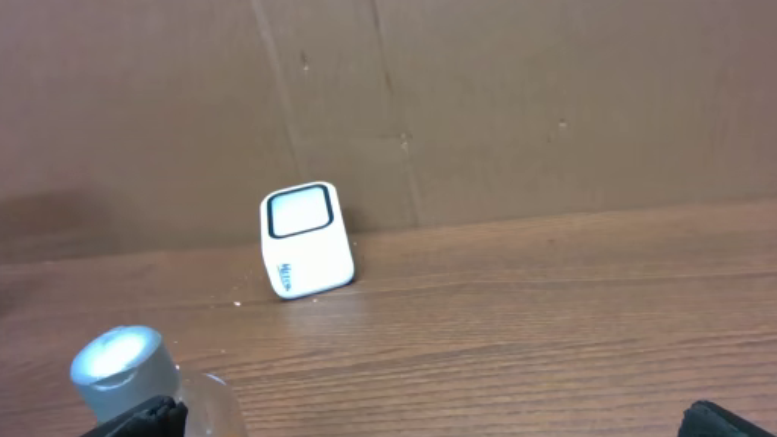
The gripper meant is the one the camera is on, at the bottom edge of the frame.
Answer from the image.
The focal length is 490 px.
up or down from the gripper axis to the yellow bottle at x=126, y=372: down
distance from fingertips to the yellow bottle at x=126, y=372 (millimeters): 142
